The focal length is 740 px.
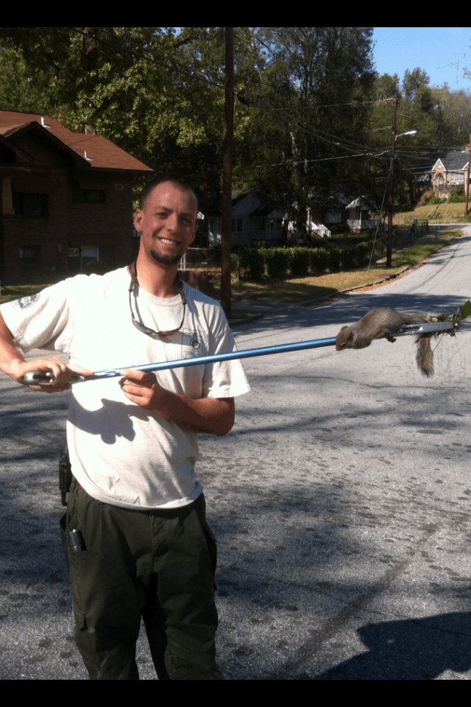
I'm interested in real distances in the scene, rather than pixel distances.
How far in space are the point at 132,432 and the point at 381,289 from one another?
30.3 meters

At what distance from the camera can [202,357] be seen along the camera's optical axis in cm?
234

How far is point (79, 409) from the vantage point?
2.47 meters

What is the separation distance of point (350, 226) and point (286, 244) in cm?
2977

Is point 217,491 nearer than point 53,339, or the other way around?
point 53,339

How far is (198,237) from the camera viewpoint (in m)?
52.2

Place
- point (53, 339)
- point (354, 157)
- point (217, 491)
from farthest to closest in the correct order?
1. point (354, 157)
2. point (217, 491)
3. point (53, 339)

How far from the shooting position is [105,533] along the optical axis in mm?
2400

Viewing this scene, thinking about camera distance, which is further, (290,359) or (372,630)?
(290,359)

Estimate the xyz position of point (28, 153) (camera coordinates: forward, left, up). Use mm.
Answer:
(27078, 7545, 7277)

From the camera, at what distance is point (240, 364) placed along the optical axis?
264cm

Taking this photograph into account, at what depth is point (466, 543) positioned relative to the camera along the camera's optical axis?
4.84 meters

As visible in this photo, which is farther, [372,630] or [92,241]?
[92,241]

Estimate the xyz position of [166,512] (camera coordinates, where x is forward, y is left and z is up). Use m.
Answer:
(2.46, 0.23, -0.53)

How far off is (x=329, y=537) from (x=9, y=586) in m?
2.03

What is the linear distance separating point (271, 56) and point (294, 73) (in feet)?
5.55

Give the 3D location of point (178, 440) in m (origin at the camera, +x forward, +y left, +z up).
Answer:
(2.47, 0.19, -0.29)

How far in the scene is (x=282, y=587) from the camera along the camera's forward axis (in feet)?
13.6

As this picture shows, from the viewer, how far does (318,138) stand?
43.8 meters

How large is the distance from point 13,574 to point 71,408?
2041mm

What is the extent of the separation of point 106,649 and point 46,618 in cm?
144

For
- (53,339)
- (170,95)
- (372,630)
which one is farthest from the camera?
(170,95)

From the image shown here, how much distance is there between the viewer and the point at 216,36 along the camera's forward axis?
36625 mm
